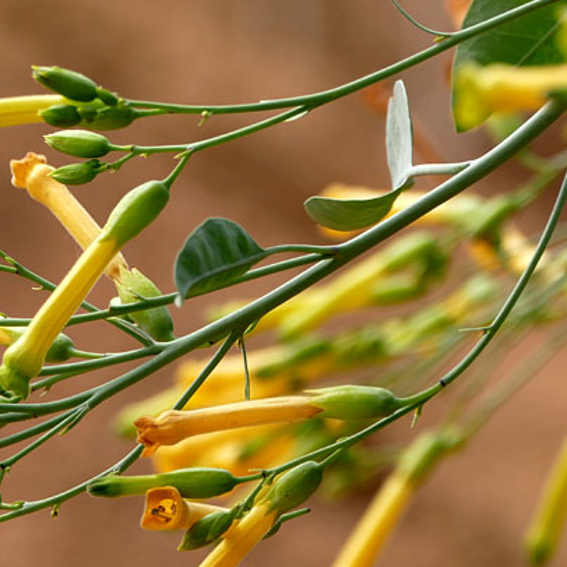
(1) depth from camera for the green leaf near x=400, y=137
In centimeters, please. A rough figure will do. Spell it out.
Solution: twenty-four centimetres
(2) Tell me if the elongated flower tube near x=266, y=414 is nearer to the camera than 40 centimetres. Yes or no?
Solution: yes
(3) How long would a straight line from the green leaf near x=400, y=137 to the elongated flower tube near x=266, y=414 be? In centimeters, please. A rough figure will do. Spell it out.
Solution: five centimetres
